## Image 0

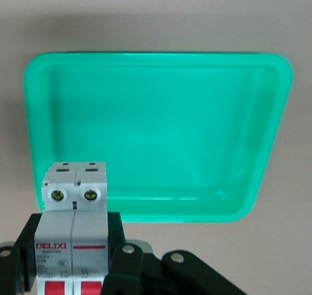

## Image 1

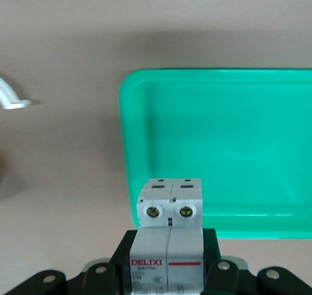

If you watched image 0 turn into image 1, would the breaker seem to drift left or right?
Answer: Right.
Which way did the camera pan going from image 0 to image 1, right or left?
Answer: Left.
